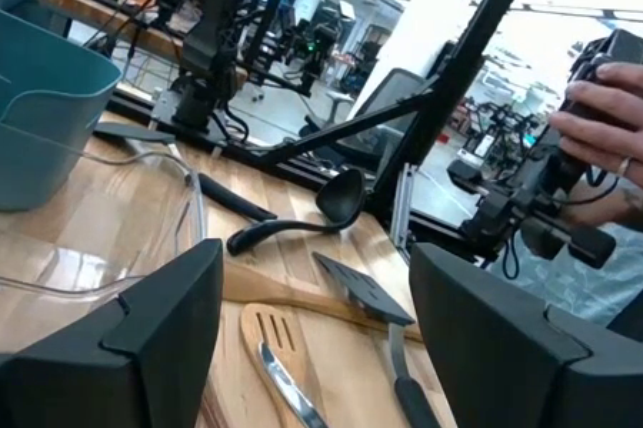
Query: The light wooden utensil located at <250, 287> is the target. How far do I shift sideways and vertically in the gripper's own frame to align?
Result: left by 3.5 cm / down by 17.3 cm
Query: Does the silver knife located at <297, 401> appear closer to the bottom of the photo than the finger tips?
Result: yes
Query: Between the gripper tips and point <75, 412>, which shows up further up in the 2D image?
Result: the gripper tips
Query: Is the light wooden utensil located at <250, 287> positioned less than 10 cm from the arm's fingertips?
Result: no
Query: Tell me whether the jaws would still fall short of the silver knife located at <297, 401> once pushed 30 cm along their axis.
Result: no
